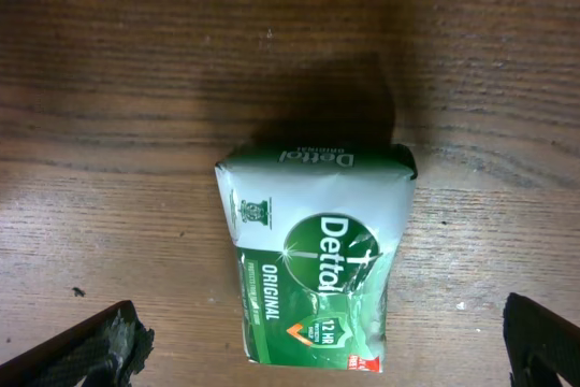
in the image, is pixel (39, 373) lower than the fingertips Yes.
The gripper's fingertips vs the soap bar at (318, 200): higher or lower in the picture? Lower.
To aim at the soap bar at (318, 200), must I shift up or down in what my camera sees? Up.
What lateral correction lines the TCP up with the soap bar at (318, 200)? 0.3 cm right.
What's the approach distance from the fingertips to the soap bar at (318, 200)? 1.3 cm.
